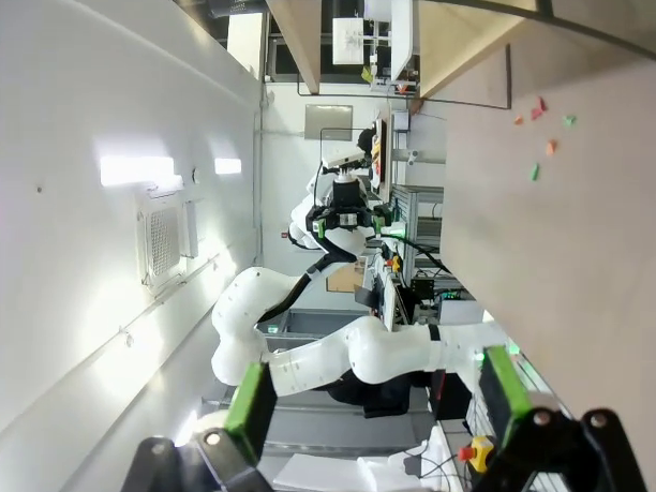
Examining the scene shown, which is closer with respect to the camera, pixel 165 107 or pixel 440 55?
pixel 440 55

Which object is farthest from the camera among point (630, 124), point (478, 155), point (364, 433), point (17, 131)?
point (364, 433)

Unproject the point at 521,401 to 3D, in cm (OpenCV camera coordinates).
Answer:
(5.4, 4.3, 9.4)

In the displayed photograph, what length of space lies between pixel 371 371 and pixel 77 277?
2.06 m

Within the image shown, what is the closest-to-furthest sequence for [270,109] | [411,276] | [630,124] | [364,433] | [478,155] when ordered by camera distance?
[630,124]
[478,155]
[411,276]
[364,433]
[270,109]

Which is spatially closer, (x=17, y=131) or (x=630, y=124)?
(x=630, y=124)

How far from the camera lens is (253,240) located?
521.0 centimetres

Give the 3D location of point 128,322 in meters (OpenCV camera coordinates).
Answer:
(-1.465, 0.554, 2.568)

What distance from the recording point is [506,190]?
0.61 m

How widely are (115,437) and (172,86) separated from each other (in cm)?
297.7

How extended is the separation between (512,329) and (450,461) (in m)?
0.54

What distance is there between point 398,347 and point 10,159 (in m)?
2.01

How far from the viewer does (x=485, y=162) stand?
705mm

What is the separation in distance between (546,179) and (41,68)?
241.3 centimetres

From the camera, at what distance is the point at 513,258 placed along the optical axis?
0.59 m

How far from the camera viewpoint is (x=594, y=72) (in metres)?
0.33

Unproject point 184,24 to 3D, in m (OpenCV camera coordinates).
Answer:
(-1.427, -2.236, 3.301)

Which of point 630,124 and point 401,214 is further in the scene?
point 401,214

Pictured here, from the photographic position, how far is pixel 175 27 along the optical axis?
3114 millimetres

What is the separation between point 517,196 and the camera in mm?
573

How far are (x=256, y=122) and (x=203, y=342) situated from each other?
289.6 cm

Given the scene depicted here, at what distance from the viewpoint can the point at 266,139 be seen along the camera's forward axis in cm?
500.7

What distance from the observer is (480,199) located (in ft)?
2.41
